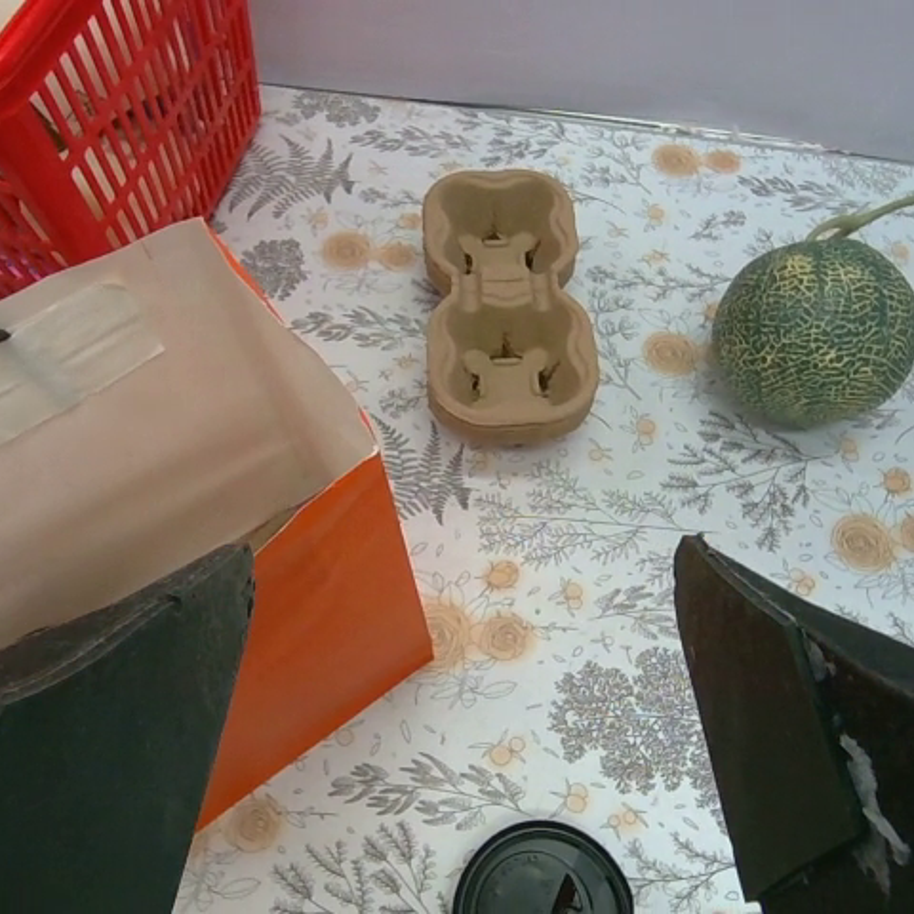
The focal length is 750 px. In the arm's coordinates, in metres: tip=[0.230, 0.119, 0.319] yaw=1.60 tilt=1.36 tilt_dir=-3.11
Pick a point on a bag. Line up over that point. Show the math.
Bag: pixel (307, 574)
Where the gripper would land: (475, 756)
Error right in the image: about -0.049 m
Error up in the image: about 0.024 m
Image right, in the arm's axes = (cos(yaw), sin(yaw)) = (cos(1.60), sin(1.60)) = (-0.029, 1.000)
Image up, in the arm's axes = (-sin(yaw), cos(yaw)) = (-1.000, -0.029)
Move = error right * image right + error up * image up = -0.049 * (-0.029, 1.000) + 0.024 * (-1.000, -0.029) = (-0.023, -0.050) m
Target = tip + move = (0.230, 0.119) + (-0.023, -0.050) = (0.207, 0.069) m
Distance to move = sqrt((-0.023)^2 + (-0.050)^2) = 0.055 m
Lined up to begin with (within 0.02 m)? 0.055 >= 0.02, so no
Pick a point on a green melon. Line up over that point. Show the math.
Green melon: pixel (815, 330)
Where the gripper would land: (475, 756)
Error right in the image: about 0.193 m
Error up in the image: about 0.214 m
Image right, in the arm's axes = (cos(yaw), sin(yaw)) = (cos(1.60), sin(1.60)) = (-0.029, 1.000)
Image up, in the arm's axes = (-sin(yaw), cos(yaw)) = (-1.000, -0.029)
Move = error right * image right + error up * image up = 0.193 * (-0.029, 1.000) + 0.214 * (-1.000, -0.029) = (-0.220, 0.187) m
Target = tip + move = (0.230, 0.119) + (-0.220, 0.187) = (0.010, 0.306) m
Distance to move = sqrt((-0.220)^2 + 0.187^2) = 0.289 m
Lined up to begin with (within 0.02 m)? 0.289 >= 0.02, so no
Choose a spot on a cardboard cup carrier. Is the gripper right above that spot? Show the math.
Cardboard cup carrier: pixel (505, 315)
Where the gripper would land: (475, 756)
Error right in the image: about 0.020 m
Error up in the image: about 0.265 m
Image right, in the arm's axes = (cos(yaw), sin(yaw)) = (cos(1.60), sin(1.60)) = (-0.029, 1.000)
Image up, in the arm's axes = (-sin(yaw), cos(yaw)) = (-1.000, -0.029)
Move = error right * image right + error up * image up = 0.020 * (-0.029, 1.000) + 0.265 * (-1.000, -0.029) = (-0.266, 0.012) m
Target = tip + move = (0.230, 0.119) + (-0.266, 0.012) = (-0.036, 0.131) m
Distance to move = sqrt((-0.266)^2 + 0.012^2) = 0.266 m
Lined up (within 0.02 m)? 0.266 >= 0.02, so no
